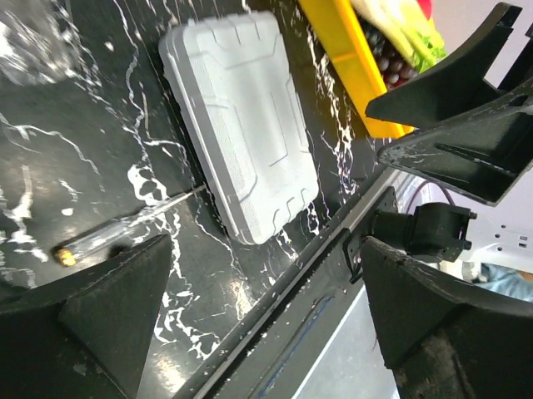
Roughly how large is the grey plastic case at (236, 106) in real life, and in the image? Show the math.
Real span ≈ 19.3 cm
Endpoints: (214, 19), (271, 236)
Span in pixels = √((271 - 214)² + (236 - 19)²) = 224 px
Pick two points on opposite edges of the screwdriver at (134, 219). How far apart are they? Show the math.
Real span ≈ 10.9 cm
Endpoints: (58, 261), (183, 193)
Span in pixels = √((183 - 58)² + (261 - 193)²) = 142 px
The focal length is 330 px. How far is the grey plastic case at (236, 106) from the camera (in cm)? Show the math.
Distance = focal length · real span / span in pixels = 330 · 19.3 / 224 = 28.4 cm
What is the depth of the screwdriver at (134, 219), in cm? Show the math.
Distance = focal length · real span / span in pixels = 330 · 10.9 / 142 = 25.3 cm
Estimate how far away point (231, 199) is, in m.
0.291
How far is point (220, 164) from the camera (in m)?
0.277
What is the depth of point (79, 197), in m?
0.231
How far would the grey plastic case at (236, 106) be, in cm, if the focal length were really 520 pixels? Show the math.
Distance = focal length · real span / span in pixels = 520 · 19.3 / 224 = 44.8 cm
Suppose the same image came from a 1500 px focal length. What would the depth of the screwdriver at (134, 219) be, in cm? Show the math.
Distance = focal length · real span / span in pixels = 1500 · 10.9 / 142 = 115.1 cm
